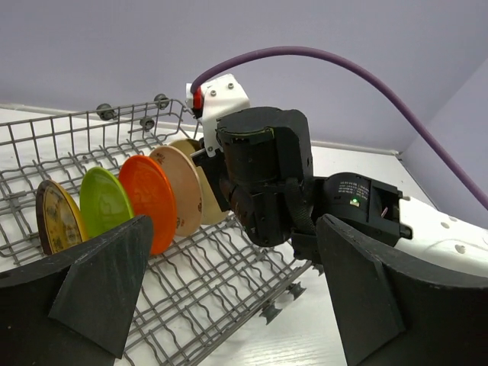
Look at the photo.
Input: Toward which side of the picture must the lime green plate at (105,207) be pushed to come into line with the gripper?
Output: right
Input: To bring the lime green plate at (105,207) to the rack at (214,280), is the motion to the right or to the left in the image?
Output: right
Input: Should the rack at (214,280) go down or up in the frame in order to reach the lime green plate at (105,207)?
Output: up
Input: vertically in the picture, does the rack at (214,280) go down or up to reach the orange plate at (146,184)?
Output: up
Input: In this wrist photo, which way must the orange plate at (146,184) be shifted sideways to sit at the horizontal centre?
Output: right
